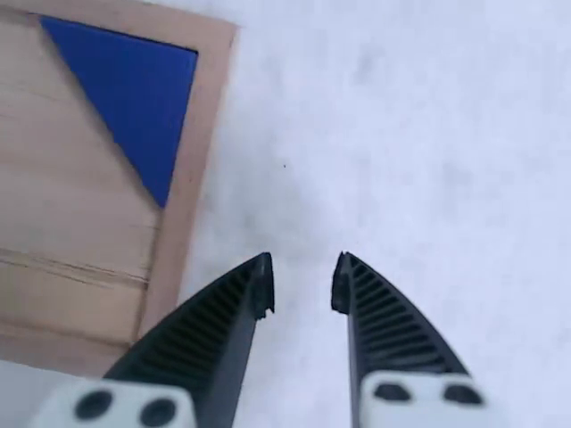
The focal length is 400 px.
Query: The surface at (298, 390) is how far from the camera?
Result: Roughly 14.6 cm from the viewpoint.
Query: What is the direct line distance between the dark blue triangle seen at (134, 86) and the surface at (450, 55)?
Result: Roughly 9.8 cm.
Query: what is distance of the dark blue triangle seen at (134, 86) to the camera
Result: The depth is 12.5 cm.
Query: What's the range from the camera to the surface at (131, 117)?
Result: The surface at (131, 117) sits about 12.7 cm away.
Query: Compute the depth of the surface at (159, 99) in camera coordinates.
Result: Close to 12.5 cm.
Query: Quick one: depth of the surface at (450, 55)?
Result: Roughly 12.6 cm.
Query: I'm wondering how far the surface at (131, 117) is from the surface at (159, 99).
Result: roughly 1.1 cm
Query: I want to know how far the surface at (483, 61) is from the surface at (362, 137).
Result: Estimated: 4.3 cm.
